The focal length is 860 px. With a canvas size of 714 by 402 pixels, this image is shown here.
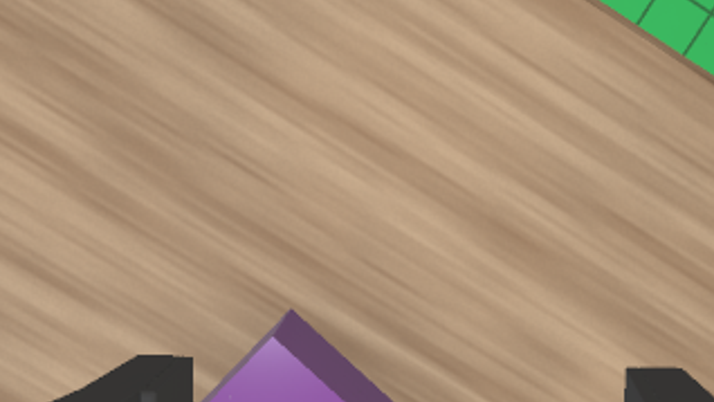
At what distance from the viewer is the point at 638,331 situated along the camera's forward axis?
18.4 centimetres

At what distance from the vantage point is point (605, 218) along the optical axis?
181 mm

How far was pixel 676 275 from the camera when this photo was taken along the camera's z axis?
18.2cm

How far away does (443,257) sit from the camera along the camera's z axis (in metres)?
0.186

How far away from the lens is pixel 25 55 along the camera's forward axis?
189 millimetres

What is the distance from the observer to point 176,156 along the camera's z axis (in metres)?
0.188

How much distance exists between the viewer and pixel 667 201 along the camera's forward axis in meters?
0.180
